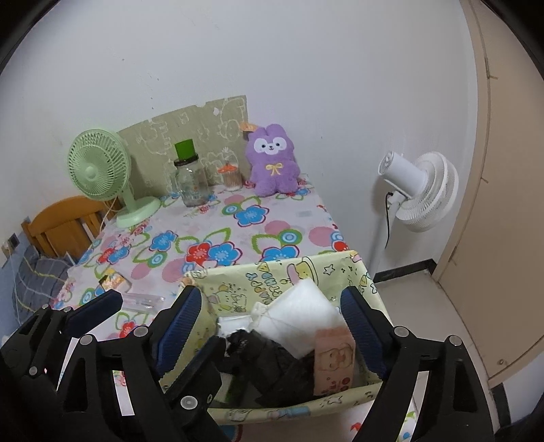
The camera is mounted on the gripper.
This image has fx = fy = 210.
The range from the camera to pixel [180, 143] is 0.475 meters.
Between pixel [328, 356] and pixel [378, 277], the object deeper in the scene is pixel [378, 277].
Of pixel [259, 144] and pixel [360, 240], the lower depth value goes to pixel [259, 144].
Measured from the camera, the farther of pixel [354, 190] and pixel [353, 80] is pixel [354, 190].
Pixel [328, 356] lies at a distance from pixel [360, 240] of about 0.805 meters.
